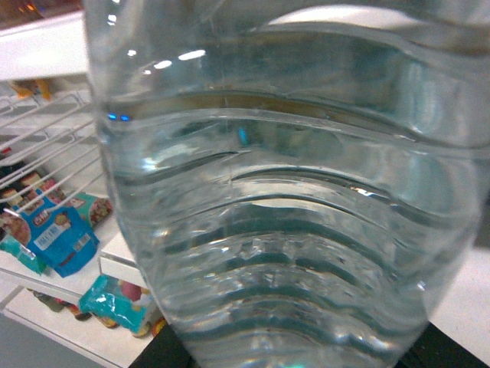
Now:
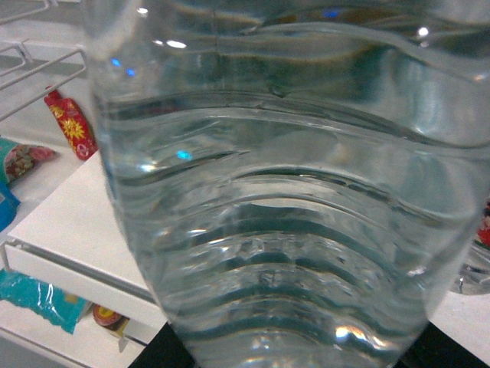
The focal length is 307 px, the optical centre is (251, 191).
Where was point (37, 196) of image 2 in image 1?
[110, 236]
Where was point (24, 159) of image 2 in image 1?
[102, 209]
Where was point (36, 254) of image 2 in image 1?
[117, 260]
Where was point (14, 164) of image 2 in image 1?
[95, 213]
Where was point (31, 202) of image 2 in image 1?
[106, 240]
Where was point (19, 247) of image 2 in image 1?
[108, 257]
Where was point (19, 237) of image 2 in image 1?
[107, 251]
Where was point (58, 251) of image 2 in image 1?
[130, 258]
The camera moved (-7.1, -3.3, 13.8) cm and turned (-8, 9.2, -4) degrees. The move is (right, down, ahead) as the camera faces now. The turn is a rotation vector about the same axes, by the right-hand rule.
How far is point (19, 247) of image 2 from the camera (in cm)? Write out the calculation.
Same point in image 1: (108, 257)
Lens distortion: small
Corrected for the turn = (108, 257) rotated by (8, -9.2, 4) degrees = (43, 205)
Shift in y = 205 − 247 = -42 px
Pixels from centre = 205 − 191 = 14 px
Depth = (focal length × move down − pixels from centre × move ahead) ÷ shift = (307 × (-3.3) − 14 × 13.8) ÷ (-42) = (-1013.1 − 193.2) ÷ (-42) = -1206.3 ÷ (-42) = 28.7 cm
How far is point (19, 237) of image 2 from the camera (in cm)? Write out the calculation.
Same point in image 1: (107, 251)
Lens distortion: small
Corrected for the turn = (107, 251) rotated by (8, -9.2, 4) degrees = (42, 198)
Shift in y = 198 − 237 = -39 px
Pixels from centre = 198 − 191 = 7 px
Depth = (focal length × move down − pixels from centre × move ahead) ÷ shift = (307 × (-3.3) − 7 × 13.8) ÷ (-39) = (-1013.1 − 96.6) ÷ (-39) = -1109.7 ÷ (-39) = 28.5 cm
